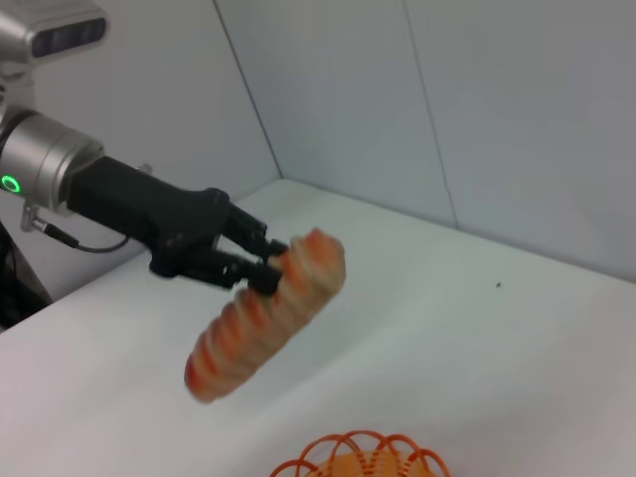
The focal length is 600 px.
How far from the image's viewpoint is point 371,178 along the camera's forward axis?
77.5 centimetres

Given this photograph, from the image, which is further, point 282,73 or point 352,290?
point 282,73

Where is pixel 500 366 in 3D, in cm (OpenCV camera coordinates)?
(13.7, 9.8, 47.2)

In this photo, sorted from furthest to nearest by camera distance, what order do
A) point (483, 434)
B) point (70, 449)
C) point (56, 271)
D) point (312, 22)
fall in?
point (56, 271) > point (312, 22) > point (70, 449) > point (483, 434)

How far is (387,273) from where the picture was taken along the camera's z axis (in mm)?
641

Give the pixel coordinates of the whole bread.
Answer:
[267, 312]

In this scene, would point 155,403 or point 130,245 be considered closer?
point 155,403

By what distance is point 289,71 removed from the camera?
0.805 metres

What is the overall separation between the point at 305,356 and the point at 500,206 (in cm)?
24.2

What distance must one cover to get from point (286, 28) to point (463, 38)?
300 mm

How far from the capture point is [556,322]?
49.4 centimetres

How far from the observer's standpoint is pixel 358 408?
0.482 metres

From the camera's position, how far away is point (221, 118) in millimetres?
930

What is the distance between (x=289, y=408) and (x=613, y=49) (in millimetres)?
369

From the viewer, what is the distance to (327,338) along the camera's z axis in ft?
1.896

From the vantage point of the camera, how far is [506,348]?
48.6 cm

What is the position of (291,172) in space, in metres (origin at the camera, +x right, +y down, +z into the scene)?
(-0.053, -0.109, 0.966)

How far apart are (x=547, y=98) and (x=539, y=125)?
2.7cm
